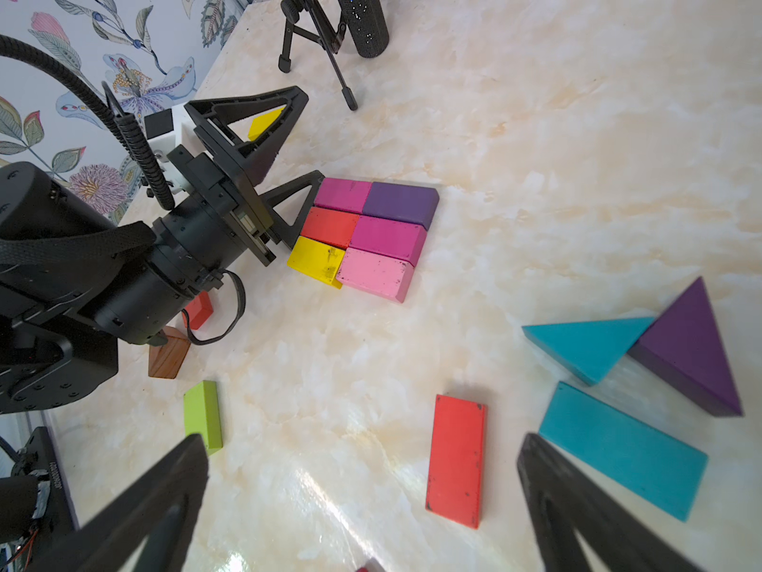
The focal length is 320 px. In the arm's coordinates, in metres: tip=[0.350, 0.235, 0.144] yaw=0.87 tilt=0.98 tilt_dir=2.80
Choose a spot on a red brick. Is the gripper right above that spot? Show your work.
Red brick: pixel (456, 461)
Where the gripper would land: (454, 446)
Error right in the picture ≈ 0.001 m
Error up in the picture ≈ -0.007 m
Picture right, in the arm's axes = (cos(yaw), sin(yaw)) = (cos(0.87), sin(0.87)) = (0.645, 0.764)
Picture up, in the arm's axes = (-sin(yaw), cos(yaw)) = (-0.764, 0.645)
Move = error right · picture right + error up · picture up = 0.001 · (0.645, 0.764) + (-0.007) · (-0.764, 0.645) = (0.006, -0.004) m
New position = tip + move = (0.350, 0.235) + (0.006, -0.004) = (0.356, 0.231) m
Distance to move = √(0.006² + (-0.004)²) = 0.007 m
Lined up (within 0.02 m)? 0.007 < 0.02, so yes
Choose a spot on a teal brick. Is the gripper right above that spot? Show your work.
Teal brick: pixel (623, 449)
Where the gripper would land: (454, 446)
Error right in the picture ≈ 0.082 m
Error up in the picture ≈ 0.001 m
Picture right, in the arm's axes = (cos(yaw), sin(yaw)) = (cos(0.87), sin(0.87)) = (0.645, 0.764)
Picture up, in the arm's axes = (-sin(yaw), cos(yaw)) = (-0.764, 0.645)
Move = error right · picture right + error up · picture up = 0.082 · (0.645, 0.764) + 0.001 · (-0.764, 0.645) = (0.052, 0.063) m
New position = tip + move = (0.350, 0.235) + (0.052, 0.063) = (0.402, 0.298) m
Distance to move = √(0.052² + 0.063²) = 0.082 m
Lined up (within 0.02 m)? 0.082 ≥ 0.02, so no
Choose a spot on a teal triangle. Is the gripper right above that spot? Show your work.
Teal triangle: pixel (587, 344)
Where the gripper would land: (454, 446)
Error right in the picture ≈ 0.076 m
Error up in the picture ≈ 0.046 m
Picture right, in the arm's axes = (cos(yaw), sin(yaw)) = (cos(0.87), sin(0.87)) = (0.645, 0.764)
Picture up, in the arm's axes = (-sin(yaw), cos(yaw)) = (-0.764, 0.645)
Move = error right · picture right + error up · picture up = 0.076 · (0.645, 0.764) + 0.046 · (-0.764, 0.645) = (0.014, 0.088) m
New position = tip + move = (0.350, 0.235) + (0.014, 0.088) = (0.364, 0.323) m
Distance to move = √(0.014² + 0.088²) = 0.089 m
Lined up (within 0.02 m)? 0.089 ≥ 0.02, so no
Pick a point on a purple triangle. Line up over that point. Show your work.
Purple triangle: pixel (689, 346)
Where the gripper would land: (454, 446)
Error right in the picture ≈ 0.115 m
Error up in the picture ≈ 0.041 m
Picture right, in the arm's axes = (cos(yaw), sin(yaw)) = (cos(0.87), sin(0.87)) = (0.645, 0.764)
Picture up, in the arm's axes = (-sin(yaw), cos(yaw)) = (-0.764, 0.645)
Move = error right · picture right + error up · picture up = 0.115 · (0.645, 0.764) + 0.041 · (-0.764, 0.645) = (0.043, 0.114) m
New position = tip + move = (0.350, 0.235) + (0.043, 0.114) = (0.393, 0.349) m
Distance to move = √(0.043² + 0.114²) = 0.122 m
Lined up before moving (within 0.02 m)? 0.122 ≥ 0.02, so no
